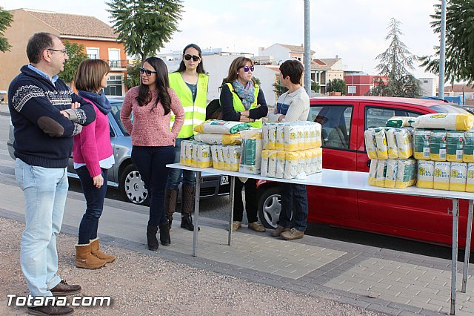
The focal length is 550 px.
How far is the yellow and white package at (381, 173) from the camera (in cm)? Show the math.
Edge pixels: (382, 159), (379, 187)
True size ≈ 23.2 cm
Size in pixels = √((382 - 379)² + (187 - 159)²) = 28 px
Distance from the camera = focal length × true size / size in pixels = 550 × 23.2 / 28 = 455.7 cm
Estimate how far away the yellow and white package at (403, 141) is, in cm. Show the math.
Edge pixels: (402, 128), (407, 158)
True size ≈ 25.5 cm
Size in pixels = √((407 - 402)² + (158 - 128)²) = 30 px
Distance from the camera = focal length × true size / size in pixels = 550 × 25.5 / 30 = 467.5 cm
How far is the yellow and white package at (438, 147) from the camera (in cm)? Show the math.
Edge pixels: (438, 130), (438, 161)
True size ≈ 25.2 cm
Size in pixels = 161 - 130 = 31 px
Distance from the camera = focal length × true size / size in pixels = 550 × 25.2 / 31 = 447.1 cm
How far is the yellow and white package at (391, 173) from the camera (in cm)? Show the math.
Edge pixels: (393, 159), (389, 188)
True size ≈ 24.1 cm
Size in pixels = √((393 - 389)² + (188 - 159)²) = 29 px
Distance from the camera = focal length × true size / size in pixels = 550 × 24.1 / 29 = 457.1 cm
